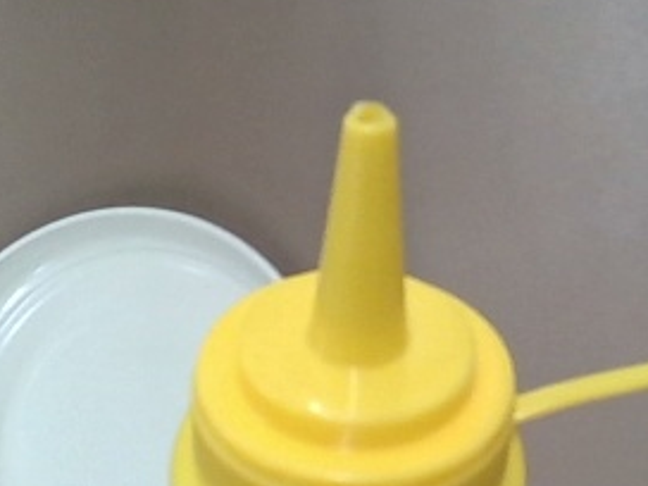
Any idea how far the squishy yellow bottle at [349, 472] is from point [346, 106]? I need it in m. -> The squishy yellow bottle at [349, 472] and point [346, 106] are 0.344 meters apart.
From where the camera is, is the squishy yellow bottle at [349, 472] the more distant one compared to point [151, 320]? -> No.
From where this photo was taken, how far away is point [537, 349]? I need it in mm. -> Point [537, 349] lies at roughly 385 millimeters from the camera.
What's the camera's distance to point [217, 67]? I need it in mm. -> Point [217, 67] sits 445 millimeters from the camera.
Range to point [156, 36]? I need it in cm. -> The camera sees point [156, 36] at a depth of 45.6 centimeters.
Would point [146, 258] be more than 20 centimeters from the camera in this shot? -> Yes.
